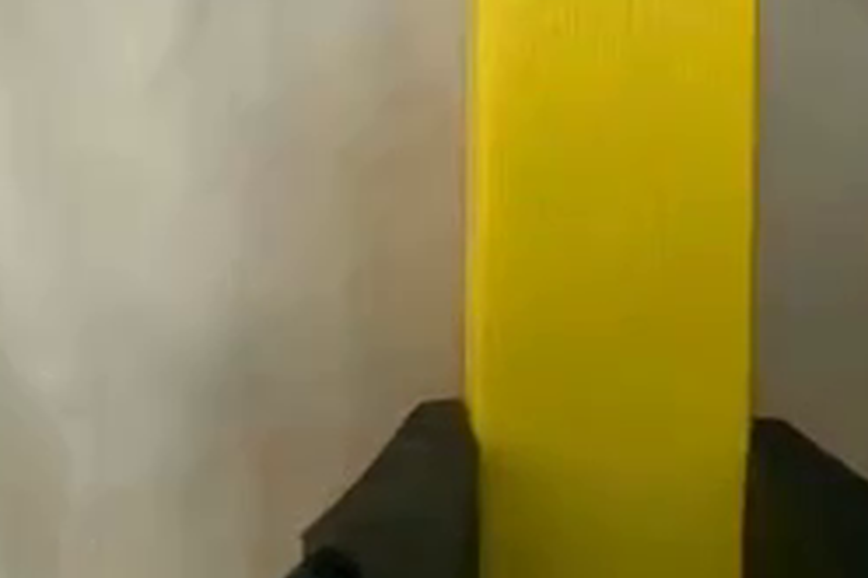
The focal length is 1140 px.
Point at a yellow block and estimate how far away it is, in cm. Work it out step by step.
Pixel: (614, 85)
Endpoints: (466, 346), (750, 351)
Span in the image = sqrt((750 - 466)^2 + (351 - 346)^2) = 284 px
Actual span: about 2.3 cm
Distance from the camera = focal length * actual span / span in the image = 1140 * 2.3 / 284 = 9.2 cm
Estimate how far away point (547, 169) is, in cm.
9.2
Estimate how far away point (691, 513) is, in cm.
9.3
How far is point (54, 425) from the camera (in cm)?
10.7
